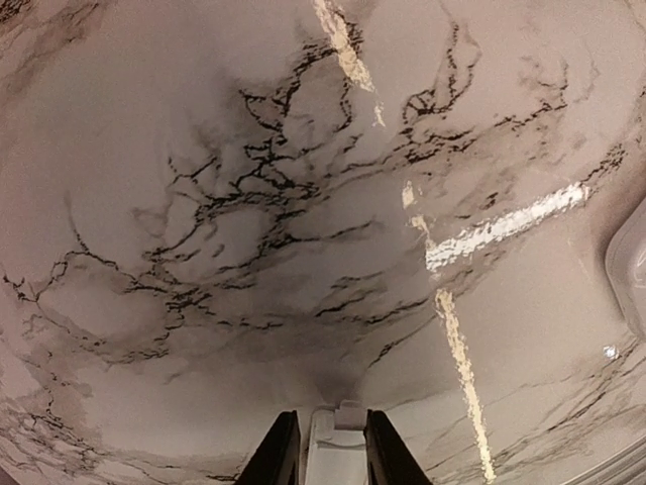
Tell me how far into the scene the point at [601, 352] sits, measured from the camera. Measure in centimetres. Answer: 9.6 centimetres.
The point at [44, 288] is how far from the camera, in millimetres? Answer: 91 millimetres or so.
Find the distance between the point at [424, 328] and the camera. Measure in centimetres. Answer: Around 9.1 centimetres.
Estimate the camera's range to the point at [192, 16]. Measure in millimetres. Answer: The point at [192, 16] sits about 63 millimetres away.
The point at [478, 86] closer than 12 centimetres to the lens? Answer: yes
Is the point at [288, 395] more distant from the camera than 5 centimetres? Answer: yes
